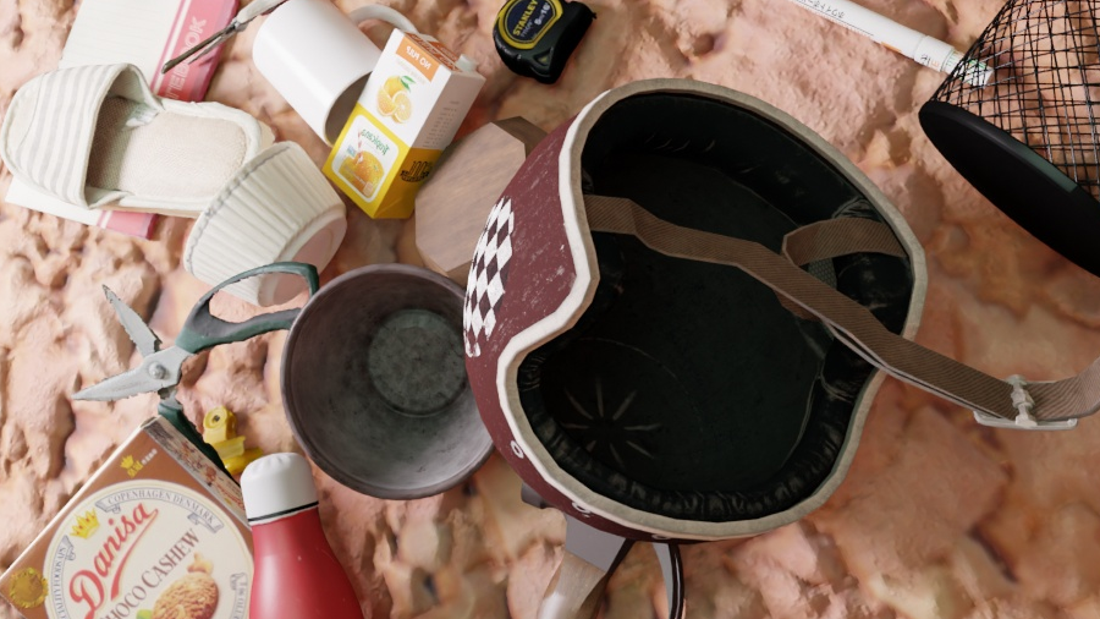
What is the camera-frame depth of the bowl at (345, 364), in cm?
71.0
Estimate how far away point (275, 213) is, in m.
0.74
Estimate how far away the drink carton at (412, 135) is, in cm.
77.0
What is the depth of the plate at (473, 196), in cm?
73.5
